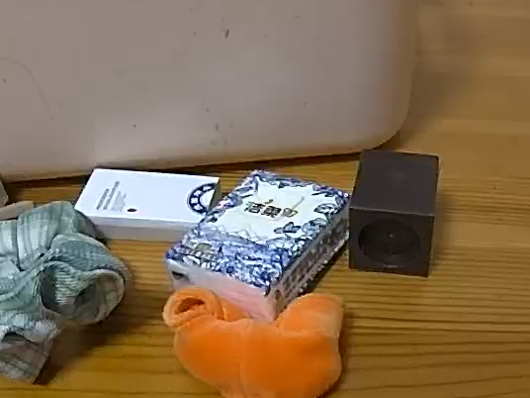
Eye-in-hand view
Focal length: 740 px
For someone facing the lens head-on, which arm, right or left, would have to reach across their body to touch the green checked cloth near 35,295?
a: right
b: left
Answer: b
If the left and right halves of the photo were swapped, would the part of the green checked cloth near 35,295 end up in the right half?
a: no
b: yes
Answer: b
Should the camera swing right or left to carry the beige plastic bin near 143,28 away from the centre of the view?
a: right
b: left
Answer: a
When sorting by increasing size, is it an error if the dark cube near 393,213 comes later than the beige plastic bin near 143,28?
a: no
b: yes
Answer: b
